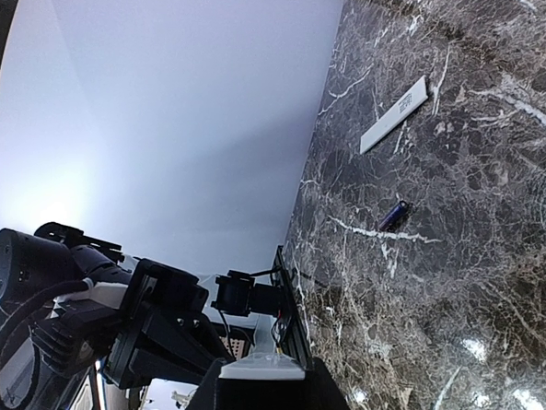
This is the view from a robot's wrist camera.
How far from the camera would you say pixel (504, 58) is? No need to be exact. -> 7 in
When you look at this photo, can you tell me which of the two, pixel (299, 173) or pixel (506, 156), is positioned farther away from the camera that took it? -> pixel (299, 173)
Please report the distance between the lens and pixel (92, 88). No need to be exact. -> 27 in
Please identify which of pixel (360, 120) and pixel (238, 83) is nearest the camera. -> pixel (360, 120)
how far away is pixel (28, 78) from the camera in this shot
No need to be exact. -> 26 in
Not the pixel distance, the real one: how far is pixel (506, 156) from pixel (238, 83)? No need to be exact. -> 26 in
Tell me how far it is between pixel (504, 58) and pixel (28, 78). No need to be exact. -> 40 in
